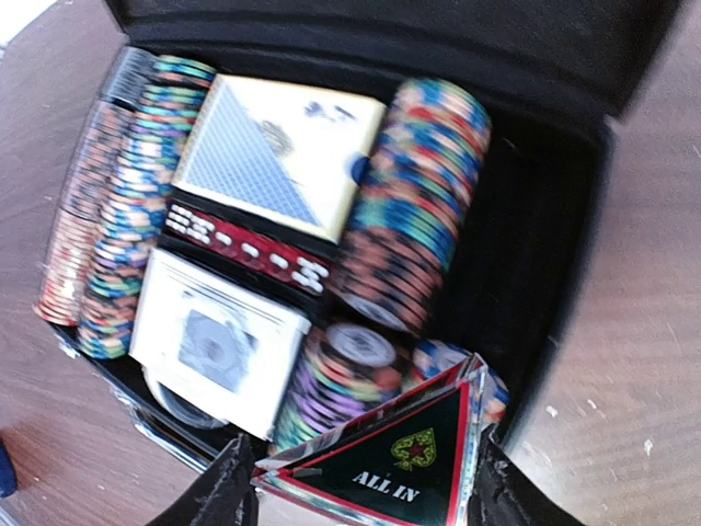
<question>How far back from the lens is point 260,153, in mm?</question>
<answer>The depth is 162 mm.</answer>
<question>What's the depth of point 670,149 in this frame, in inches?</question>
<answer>Point 670,149 sits about 5.6 in away.</answer>
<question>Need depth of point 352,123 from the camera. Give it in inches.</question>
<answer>6.1 in.</answer>
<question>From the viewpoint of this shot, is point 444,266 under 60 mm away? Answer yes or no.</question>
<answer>no</answer>
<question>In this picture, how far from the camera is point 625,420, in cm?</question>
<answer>Around 14.3 cm.</answer>
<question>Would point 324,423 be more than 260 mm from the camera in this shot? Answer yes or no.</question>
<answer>no</answer>
